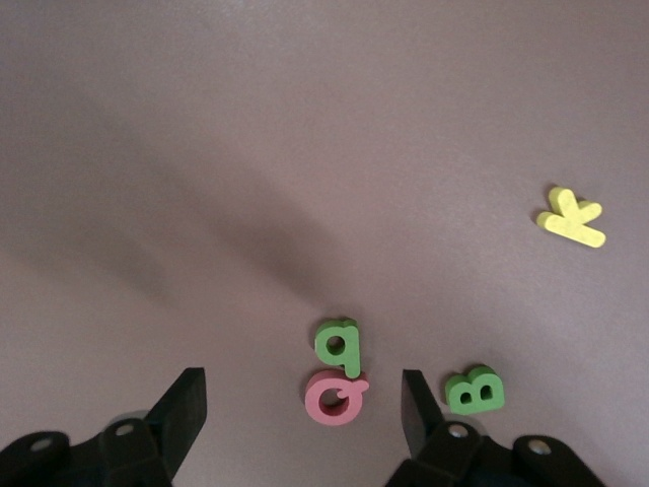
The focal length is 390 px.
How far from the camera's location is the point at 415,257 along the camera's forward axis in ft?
0.679

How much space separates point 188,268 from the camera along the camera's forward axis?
20.8 cm

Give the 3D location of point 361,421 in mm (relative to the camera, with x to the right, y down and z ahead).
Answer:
(20, 104, 235)

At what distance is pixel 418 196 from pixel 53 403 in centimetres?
24.0

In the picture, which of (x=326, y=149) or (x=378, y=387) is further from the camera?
(x=378, y=387)

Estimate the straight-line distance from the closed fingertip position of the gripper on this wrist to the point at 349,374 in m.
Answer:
0.059

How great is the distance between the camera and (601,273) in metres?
0.210

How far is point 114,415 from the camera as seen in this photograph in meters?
0.232

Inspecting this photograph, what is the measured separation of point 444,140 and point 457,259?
6.2cm

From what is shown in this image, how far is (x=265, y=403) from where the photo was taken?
231 millimetres

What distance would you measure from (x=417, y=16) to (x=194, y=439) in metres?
0.198

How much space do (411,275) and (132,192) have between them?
0.490ft

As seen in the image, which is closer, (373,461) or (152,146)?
(152,146)

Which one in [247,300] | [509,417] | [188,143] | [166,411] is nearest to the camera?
[166,411]

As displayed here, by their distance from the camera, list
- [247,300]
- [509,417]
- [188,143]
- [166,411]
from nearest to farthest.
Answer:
[166,411] → [188,143] → [247,300] → [509,417]

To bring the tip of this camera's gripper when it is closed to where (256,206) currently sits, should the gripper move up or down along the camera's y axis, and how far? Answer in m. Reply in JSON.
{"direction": "up", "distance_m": 0.083}

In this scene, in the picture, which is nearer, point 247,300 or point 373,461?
point 247,300

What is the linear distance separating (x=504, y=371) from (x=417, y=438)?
4.94 inches

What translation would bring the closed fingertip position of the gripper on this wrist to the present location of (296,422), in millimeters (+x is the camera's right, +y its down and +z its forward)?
(-8, 43, 71)

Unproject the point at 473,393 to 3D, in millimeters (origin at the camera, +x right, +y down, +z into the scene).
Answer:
(82, 82, 220)

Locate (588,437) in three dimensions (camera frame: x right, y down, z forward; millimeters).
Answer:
(161, 117, 240)

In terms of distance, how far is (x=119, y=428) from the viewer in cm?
10.8

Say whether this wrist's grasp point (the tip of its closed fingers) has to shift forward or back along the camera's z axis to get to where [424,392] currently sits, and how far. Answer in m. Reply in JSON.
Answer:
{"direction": "back", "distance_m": 0.031}

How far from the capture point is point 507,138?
0.191 m

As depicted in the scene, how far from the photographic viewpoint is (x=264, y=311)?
0.705 ft

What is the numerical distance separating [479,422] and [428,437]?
0.148m

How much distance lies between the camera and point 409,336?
0.722 ft
